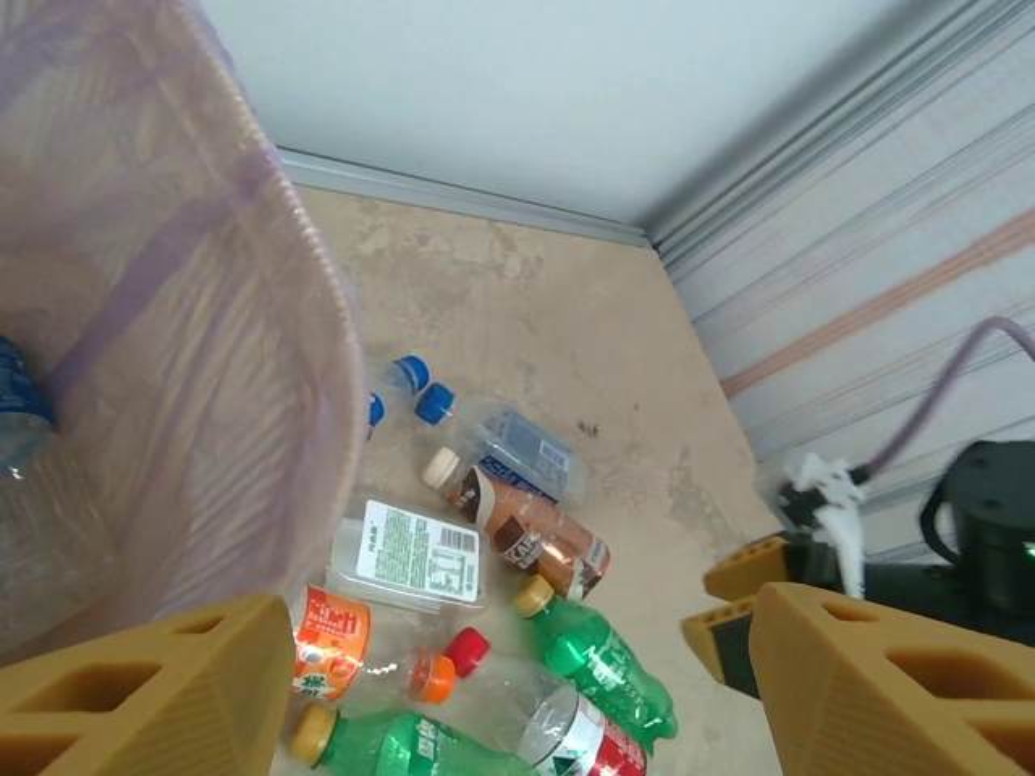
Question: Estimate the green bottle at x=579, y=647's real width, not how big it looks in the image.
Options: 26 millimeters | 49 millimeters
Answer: 49 millimeters

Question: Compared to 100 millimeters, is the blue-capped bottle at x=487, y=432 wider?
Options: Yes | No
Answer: No

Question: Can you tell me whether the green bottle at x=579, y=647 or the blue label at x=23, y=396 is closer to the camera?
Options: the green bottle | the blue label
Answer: the blue label

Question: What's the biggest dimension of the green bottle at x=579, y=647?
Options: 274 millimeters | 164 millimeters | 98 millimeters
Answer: 164 millimeters

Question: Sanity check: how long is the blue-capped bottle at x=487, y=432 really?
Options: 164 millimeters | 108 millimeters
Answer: 164 millimeters

